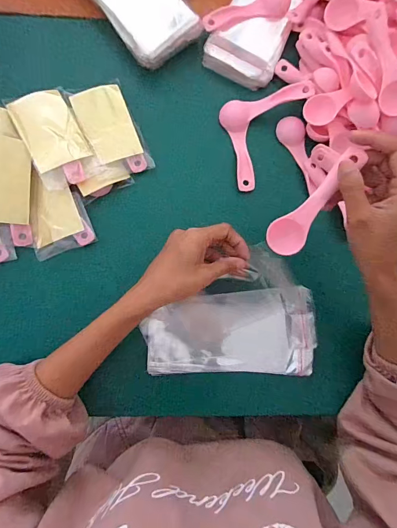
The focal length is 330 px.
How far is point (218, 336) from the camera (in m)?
0.36
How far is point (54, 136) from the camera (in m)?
0.35
